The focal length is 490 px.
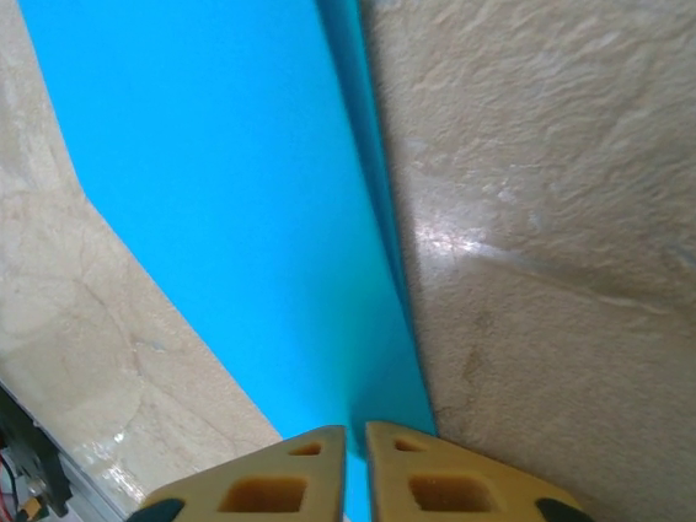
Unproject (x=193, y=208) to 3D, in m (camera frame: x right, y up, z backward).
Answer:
(-0.031, 0.011, -0.099)

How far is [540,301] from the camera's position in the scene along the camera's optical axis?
0.199 ft

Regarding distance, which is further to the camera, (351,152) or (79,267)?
(79,267)

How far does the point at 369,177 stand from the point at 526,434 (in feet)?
0.14

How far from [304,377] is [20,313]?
0.19 meters

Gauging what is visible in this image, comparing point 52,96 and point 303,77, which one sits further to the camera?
point 52,96

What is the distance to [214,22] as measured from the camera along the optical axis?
0.247 feet

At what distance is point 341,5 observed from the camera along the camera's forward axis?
61 mm

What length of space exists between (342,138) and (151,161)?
0.05 m

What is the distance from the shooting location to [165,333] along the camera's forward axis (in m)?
0.13

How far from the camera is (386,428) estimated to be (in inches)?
3.39

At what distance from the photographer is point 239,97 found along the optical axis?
0.257ft

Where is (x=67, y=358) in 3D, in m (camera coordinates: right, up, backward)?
(-0.117, -0.041, -0.203)

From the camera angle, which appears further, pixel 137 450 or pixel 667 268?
pixel 137 450

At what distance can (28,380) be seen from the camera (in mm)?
266

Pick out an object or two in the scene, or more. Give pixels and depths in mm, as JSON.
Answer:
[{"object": "blue sheet", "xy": [240, 199], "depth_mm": 88}]

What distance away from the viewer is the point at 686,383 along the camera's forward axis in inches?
2.09

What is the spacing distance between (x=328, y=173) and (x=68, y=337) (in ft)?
0.54
